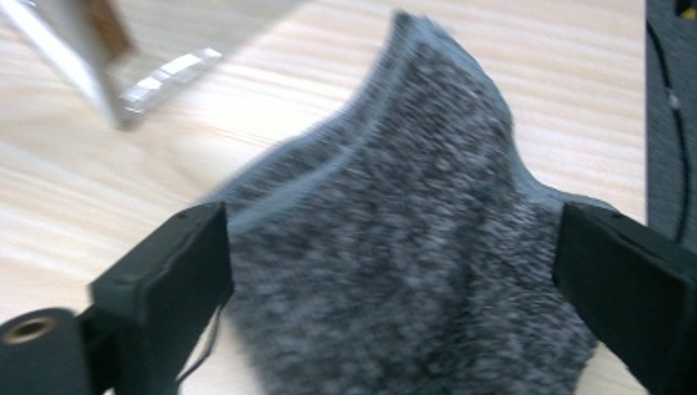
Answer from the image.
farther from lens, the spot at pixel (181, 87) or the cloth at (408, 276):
the spot at pixel (181, 87)
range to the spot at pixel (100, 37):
6 in
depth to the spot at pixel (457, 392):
5 in
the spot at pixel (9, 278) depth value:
6 in
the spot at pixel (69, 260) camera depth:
6 in
